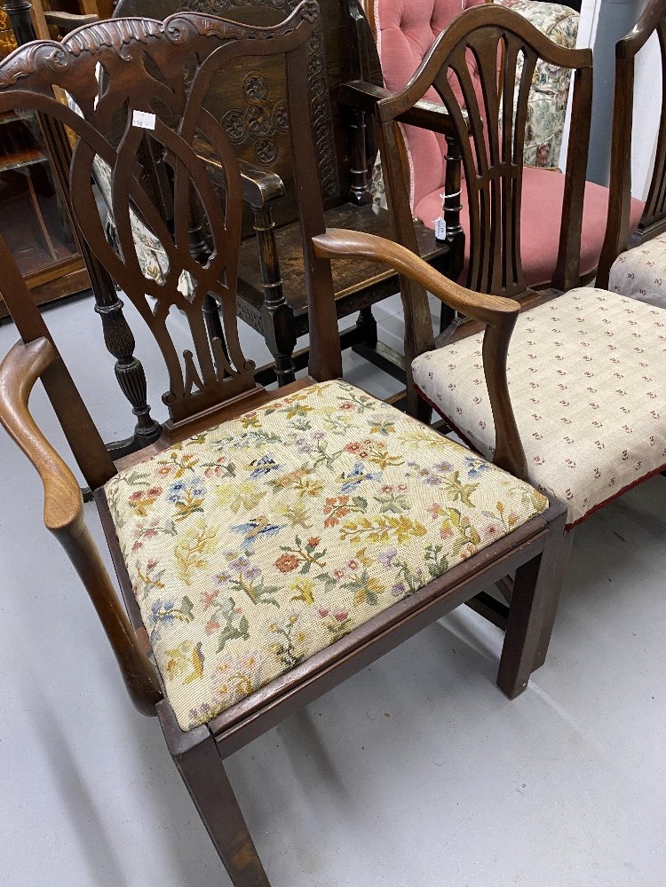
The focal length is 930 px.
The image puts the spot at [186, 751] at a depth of 1.02 m.
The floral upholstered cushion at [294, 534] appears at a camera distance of 1.17 m.
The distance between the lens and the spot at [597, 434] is 1.33 m.
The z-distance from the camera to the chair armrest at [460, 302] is 1.23 m.
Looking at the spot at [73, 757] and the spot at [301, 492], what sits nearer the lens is the spot at [301, 492].
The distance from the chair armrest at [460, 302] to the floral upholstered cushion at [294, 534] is 0.38 m.
